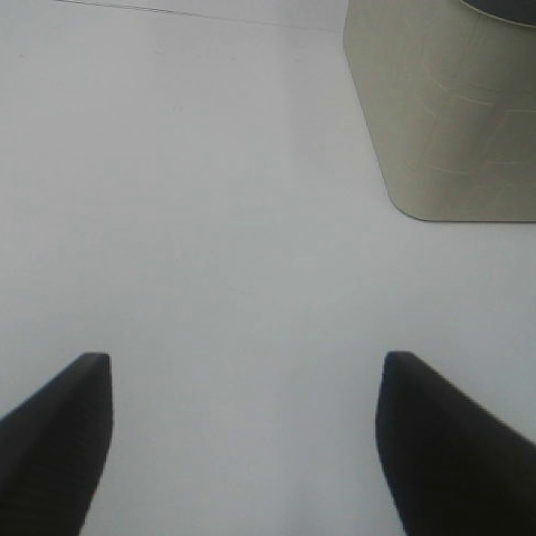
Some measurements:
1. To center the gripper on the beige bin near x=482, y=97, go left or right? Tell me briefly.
The beige bin? right.
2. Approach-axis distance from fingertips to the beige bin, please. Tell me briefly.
Approximately 27.0 cm.
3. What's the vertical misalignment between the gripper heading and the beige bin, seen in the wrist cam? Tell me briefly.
Roughly 3.4 cm up.
